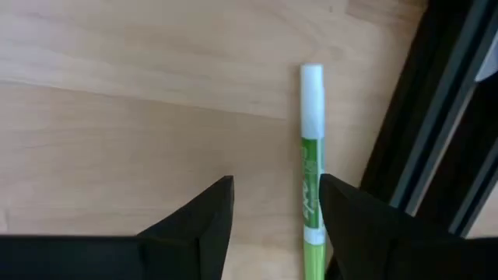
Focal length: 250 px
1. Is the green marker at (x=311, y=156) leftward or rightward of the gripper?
right
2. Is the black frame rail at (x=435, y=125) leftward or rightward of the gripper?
right
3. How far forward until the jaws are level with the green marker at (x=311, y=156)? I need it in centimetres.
1.7 cm
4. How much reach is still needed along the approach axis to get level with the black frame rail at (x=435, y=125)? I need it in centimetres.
2.4 cm
